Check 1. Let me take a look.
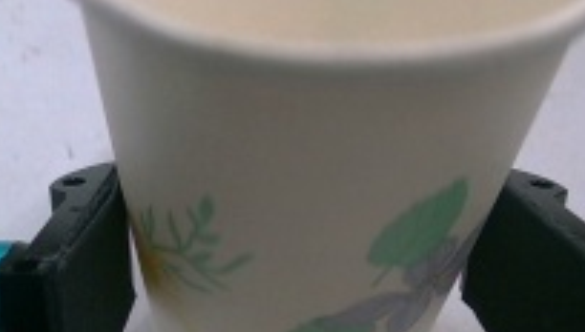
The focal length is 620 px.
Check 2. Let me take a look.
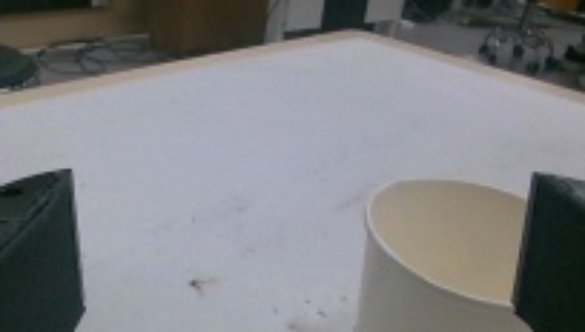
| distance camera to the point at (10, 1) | 2595 mm |
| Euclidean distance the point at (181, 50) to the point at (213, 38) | 166 mm |
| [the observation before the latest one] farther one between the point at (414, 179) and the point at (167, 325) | The point at (167, 325) |
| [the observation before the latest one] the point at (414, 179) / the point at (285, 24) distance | 48 mm |
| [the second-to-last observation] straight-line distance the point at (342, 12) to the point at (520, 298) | 52 mm |
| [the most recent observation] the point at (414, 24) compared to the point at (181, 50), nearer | The point at (181, 50) |
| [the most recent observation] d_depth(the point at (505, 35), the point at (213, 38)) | 817 mm |
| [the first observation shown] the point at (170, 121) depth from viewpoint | 64 mm |
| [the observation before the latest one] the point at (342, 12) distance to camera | 104 mm |
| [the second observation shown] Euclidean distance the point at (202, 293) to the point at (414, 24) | 3968 mm |
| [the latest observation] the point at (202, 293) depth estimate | 276 mm |
